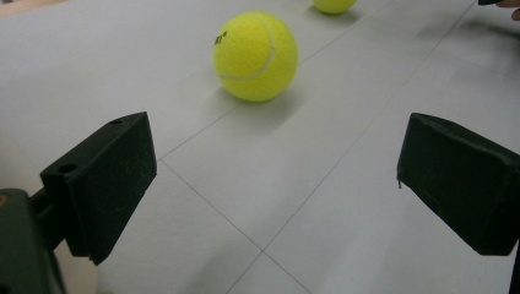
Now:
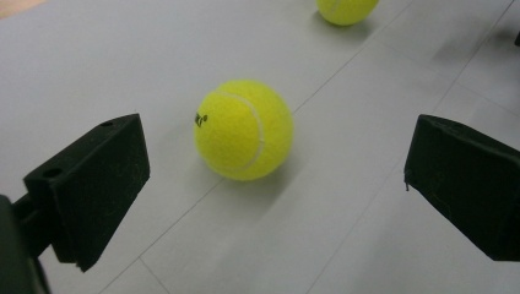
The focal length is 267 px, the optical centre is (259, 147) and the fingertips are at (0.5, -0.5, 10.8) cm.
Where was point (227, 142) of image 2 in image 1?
[244, 47]
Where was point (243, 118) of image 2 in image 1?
[257, 27]
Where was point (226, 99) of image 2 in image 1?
[242, 17]
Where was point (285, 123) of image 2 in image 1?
[291, 40]
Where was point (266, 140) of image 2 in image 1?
[277, 47]
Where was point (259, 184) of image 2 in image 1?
[268, 109]
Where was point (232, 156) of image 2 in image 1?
[248, 60]
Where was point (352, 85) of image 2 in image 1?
[345, 50]
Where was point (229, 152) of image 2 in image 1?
[246, 56]
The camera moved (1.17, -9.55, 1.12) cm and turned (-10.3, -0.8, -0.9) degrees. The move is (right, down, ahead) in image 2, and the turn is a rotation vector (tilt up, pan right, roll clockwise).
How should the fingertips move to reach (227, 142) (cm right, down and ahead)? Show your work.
Match in image 1: (244, 47)
Lens distortion: small
With the camera's turn undone = (244, 47) rotated by (10.3, 0.8, 0.9) degrees = (249, -12)
Parallax in y = -12 - 142 = -154 px
Pixels from centre = -12 - 147 = -159 px
Depth = (focal length · move down - pixels from centre · move ahead) / parallax = (267 · (-9.55) - (-159) · 1.12) / (-154) = (-2549.85 - (-178.08)) / (-154) = -2371.77 / (-154) = 15.4 cm
Right of the camera = (x - centre x) · depth / focal length = (227 - 259) · 15.4 / 267 = -1.8 cm
Down from the camera = (y - centre y) · depth / focal length = (142 - 147) · 15.4 / 267 = -0.3 cm
From the fingertips = (right, down, depth) - fingertips = (-1.8, -0.3, 15.4) - (0.5, -0.5, 10.8) = (-2.3, 0.2, 4.6) cm
Between the fingers? no
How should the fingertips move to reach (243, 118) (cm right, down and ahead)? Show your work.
Match in image 1: (257, 27)
Lens distortion: small
With the camera's turn undone = (257, 27) rotated by (10.3, 0.8, 0.9) degrees = (263, -37)
Parallax in y = -37 - 118 = -155 px
Pixels from centre = -37 - 147 = -184 px
Depth = (focal length · move down - pixels from centre · move ahead) / parallax = (267 · (-9.55) - (-184) · 1.12) / (-155) = (-2549.85 - (-206.08)) / (-155) = -2343.77 / (-155) = 15.1 cm
Right of the camera = (x - centre x) · depth / focal length = (243 - 259) · 15.1 / 267 = -0.9 cm
Down from the camera = (y - centre y) · depth / focal length = (118 - 147) · 15.1 / 267 = -1.6 cm
From the fingertips = (right, down, depth) - fingertips = (-0.9, -1.6, 15.1) - (0.5, -0.5, 10.8) = (-1.4, -1.1, 4.3) cm
Between the fingers? no
